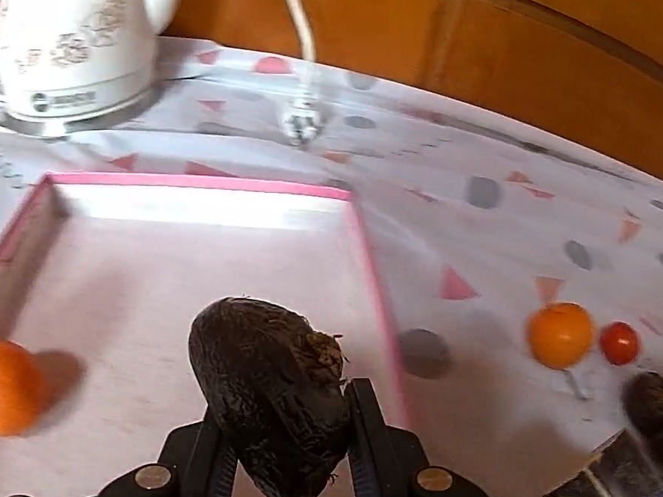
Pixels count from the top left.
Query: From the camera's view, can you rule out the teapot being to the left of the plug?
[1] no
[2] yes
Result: [1]
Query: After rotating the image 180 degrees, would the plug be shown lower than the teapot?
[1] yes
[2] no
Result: [2]
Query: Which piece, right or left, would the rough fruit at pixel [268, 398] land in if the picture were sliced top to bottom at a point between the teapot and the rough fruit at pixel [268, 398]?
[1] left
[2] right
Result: [2]
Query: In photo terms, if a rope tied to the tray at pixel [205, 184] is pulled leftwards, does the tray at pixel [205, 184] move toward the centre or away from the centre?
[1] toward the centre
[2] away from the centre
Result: [2]
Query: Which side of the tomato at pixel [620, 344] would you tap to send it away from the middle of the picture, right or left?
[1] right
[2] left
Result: [2]
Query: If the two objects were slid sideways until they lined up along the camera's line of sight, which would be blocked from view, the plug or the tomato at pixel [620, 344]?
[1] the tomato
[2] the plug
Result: [2]
